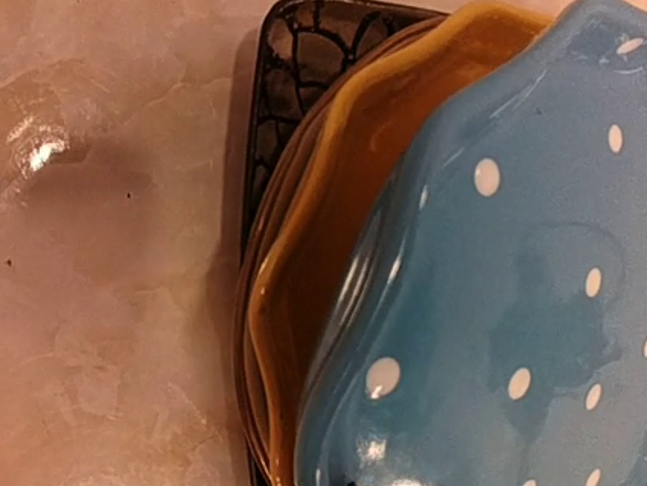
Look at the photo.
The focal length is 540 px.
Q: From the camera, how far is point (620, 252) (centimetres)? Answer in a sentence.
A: The distance between the lens and point (620, 252) is 13.1 cm.
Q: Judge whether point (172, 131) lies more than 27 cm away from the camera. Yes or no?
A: No.
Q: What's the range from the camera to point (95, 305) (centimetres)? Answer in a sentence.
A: Measured from the camera, point (95, 305) is 14.6 cm away.
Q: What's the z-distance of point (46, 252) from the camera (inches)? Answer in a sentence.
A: From where the picture was taken, point (46, 252) is about 5.5 in away.
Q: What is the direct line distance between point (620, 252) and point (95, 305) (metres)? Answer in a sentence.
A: The Euclidean distance from point (620, 252) to point (95, 305) measures 0.148 m.
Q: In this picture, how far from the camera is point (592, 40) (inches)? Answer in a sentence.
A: Point (592, 40) lies at roughly 4.0 in from the camera.
